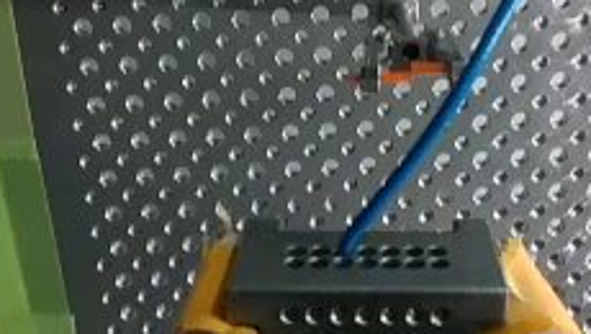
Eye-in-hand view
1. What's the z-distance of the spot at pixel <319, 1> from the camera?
About 38.4 centimeters.
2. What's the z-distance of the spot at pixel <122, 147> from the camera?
About 41.7 centimeters.
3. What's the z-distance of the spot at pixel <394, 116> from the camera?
About 39.8 centimeters.
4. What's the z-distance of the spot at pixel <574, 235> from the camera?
About 41.0 centimeters.
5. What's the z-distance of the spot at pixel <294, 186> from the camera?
About 41.5 centimeters.
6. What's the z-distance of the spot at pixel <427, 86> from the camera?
About 39.2 centimeters.
